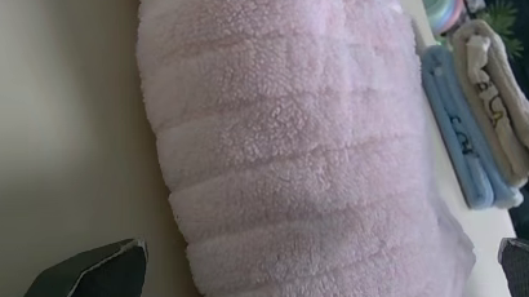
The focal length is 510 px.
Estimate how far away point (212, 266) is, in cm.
9.6
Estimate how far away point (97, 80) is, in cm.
10.8
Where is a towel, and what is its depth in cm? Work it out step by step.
Position in the image: (484, 185)
Edges: (423, 57), (498, 205)
Span in the image = √((498 - 423)² + (205 - 57)²) = 166 px
Physical span ≈ 15.7 cm
Depth = focal length · physical span / span in the image = 510 · 15.7 / 166 = 48.2 cm
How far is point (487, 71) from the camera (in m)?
0.458
